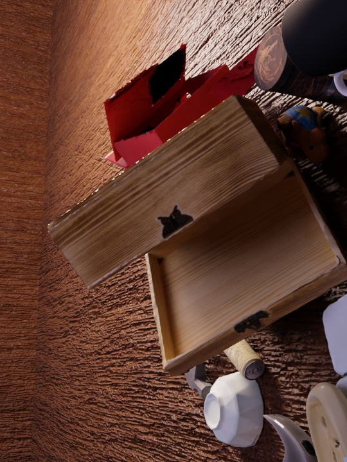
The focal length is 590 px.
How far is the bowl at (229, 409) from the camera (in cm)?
92.0
